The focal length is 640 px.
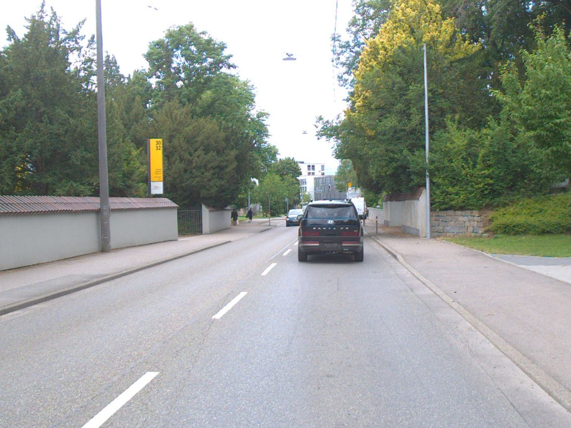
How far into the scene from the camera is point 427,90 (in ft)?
93.1

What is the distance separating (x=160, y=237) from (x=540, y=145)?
18.9 m

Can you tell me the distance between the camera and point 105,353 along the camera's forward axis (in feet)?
23.2

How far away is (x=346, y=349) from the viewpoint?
23.4ft

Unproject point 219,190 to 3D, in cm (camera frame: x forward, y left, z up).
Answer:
(4403, 446, 149)

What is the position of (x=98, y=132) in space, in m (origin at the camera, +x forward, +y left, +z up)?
(25.55, 7.32, 3.05)

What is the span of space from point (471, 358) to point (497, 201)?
22.4m

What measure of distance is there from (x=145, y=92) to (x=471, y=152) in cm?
3062

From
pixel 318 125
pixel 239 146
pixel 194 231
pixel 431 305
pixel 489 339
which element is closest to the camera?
pixel 489 339

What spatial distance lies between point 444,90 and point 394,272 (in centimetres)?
1656

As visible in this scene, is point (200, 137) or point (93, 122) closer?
point (93, 122)

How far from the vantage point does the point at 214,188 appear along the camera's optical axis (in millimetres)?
42588

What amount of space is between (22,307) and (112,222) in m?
13.8

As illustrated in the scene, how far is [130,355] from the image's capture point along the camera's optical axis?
6.90m

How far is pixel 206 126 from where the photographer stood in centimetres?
4517

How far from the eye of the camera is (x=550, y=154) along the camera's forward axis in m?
17.8

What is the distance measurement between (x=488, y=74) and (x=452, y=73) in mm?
4190

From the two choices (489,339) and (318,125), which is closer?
(489,339)

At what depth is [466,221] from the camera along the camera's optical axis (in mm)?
27446

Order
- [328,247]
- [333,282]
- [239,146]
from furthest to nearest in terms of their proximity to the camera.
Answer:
[239,146], [328,247], [333,282]

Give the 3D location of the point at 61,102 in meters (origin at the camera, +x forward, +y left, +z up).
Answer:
(25.24, 8.66, 4.12)

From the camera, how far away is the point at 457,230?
2773 cm

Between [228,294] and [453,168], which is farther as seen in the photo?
[453,168]
